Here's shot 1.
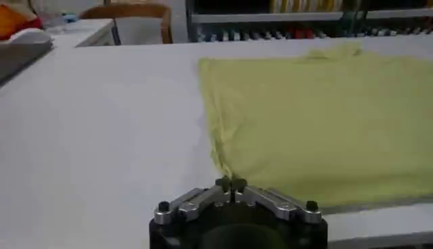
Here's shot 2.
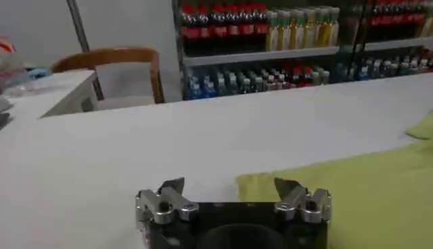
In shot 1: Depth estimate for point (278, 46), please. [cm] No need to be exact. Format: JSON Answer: {"answer_cm": 63}
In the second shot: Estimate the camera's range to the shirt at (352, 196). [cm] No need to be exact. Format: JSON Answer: {"answer_cm": 24}
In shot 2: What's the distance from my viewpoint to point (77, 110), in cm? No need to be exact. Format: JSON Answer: {"answer_cm": 66}
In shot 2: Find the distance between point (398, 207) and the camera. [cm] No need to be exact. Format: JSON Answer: {"answer_cm": 23}
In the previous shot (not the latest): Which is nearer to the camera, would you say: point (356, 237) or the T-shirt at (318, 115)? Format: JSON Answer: {"answer": "point (356, 237)"}
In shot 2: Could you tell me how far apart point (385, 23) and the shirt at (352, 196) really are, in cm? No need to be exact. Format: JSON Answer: {"answer_cm": 149}
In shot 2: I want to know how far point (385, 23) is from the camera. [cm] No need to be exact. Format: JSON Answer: {"answer_cm": 128}
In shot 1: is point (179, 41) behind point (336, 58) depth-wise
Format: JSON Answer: {"answer": true}
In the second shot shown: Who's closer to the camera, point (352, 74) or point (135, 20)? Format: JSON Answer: {"answer": "point (352, 74)"}
